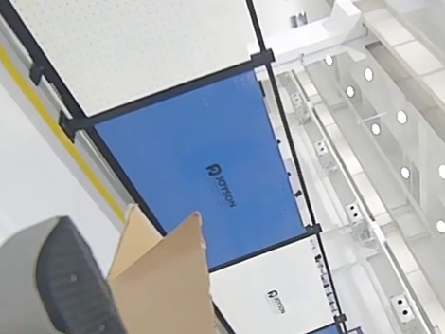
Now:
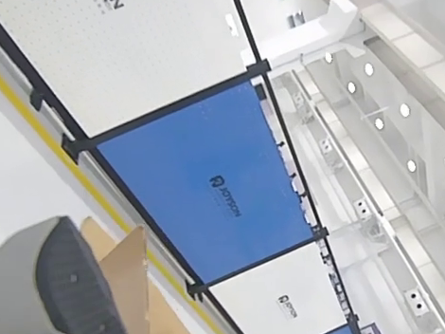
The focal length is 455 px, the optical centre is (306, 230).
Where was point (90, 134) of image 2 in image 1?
[88, 113]
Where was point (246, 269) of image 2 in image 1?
[237, 261]
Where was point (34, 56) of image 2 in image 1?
[36, 29]
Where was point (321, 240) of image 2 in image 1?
[314, 237]
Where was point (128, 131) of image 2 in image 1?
[127, 112]
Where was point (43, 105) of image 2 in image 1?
[42, 80]
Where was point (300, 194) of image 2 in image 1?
[296, 192]
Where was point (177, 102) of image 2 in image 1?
[178, 86]
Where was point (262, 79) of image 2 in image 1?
[266, 69]
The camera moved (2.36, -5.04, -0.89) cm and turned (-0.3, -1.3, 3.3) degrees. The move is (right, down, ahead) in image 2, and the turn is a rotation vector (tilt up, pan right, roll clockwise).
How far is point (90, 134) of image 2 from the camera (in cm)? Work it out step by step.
In image 1: (88, 113)
Lens distortion: too large to triangulate
Estimated depth ≈ 246.2 cm
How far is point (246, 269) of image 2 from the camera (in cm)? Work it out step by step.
In image 1: (237, 261)
Lens distortion: small
With the camera's turn undone = (237, 261) rotated by (0.3, 1.3, -3.3) degrees = (249, 262)
Parallax in y = 262 - 269 = -7 px, too small to triangulate
Estimated depth ≈ 360.7 cm
